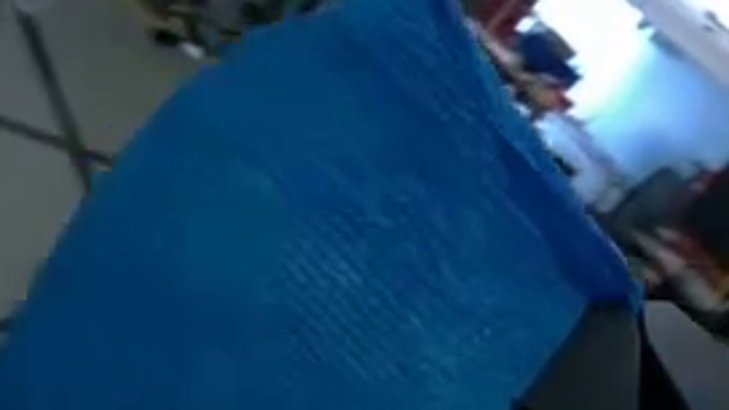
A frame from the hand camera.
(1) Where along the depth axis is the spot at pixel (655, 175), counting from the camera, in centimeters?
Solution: That's 477.3 cm.
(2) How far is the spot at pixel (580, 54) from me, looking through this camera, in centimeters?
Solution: 494.4 cm or so.
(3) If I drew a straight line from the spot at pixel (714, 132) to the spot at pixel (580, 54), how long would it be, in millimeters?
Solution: Straight line: 901 mm.
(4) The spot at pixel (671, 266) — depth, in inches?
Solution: It's 110.4 in away.
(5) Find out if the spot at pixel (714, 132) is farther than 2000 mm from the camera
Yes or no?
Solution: Yes.
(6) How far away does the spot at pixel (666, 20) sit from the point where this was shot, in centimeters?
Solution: That's 485.6 cm.
